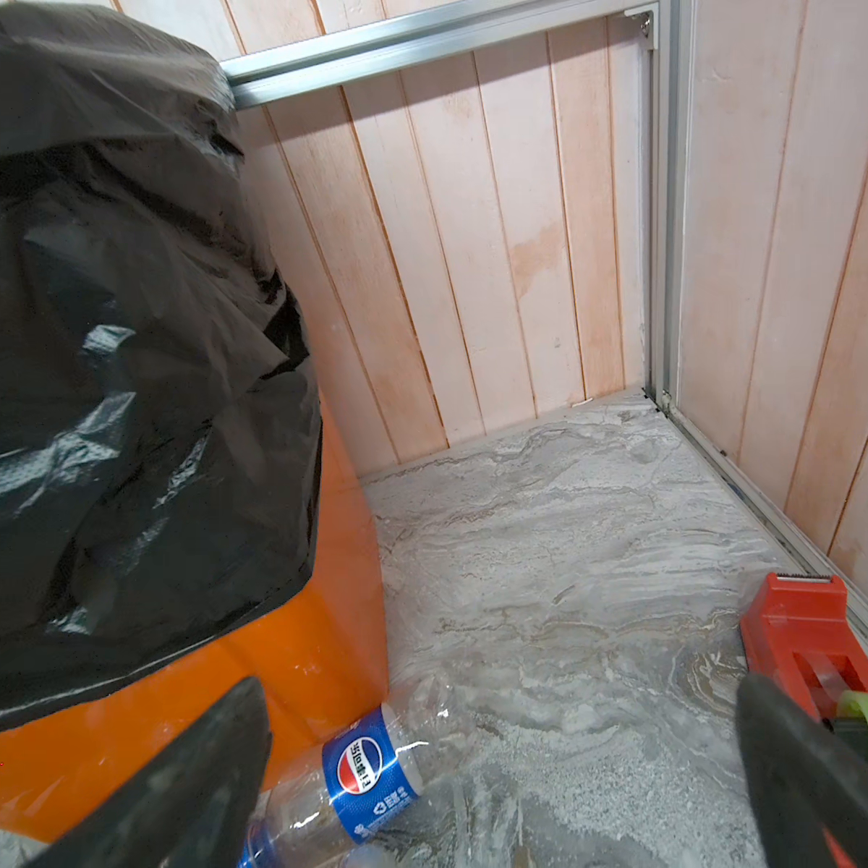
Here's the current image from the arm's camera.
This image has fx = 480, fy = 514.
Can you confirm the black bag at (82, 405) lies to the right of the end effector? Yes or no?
no
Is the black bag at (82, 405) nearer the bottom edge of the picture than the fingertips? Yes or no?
No.
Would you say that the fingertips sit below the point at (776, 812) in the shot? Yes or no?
No.
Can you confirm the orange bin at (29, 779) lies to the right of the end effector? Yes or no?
no
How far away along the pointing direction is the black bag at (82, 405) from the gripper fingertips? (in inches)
3.3 in in the pointing direction.
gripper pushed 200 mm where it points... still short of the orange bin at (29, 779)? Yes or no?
no
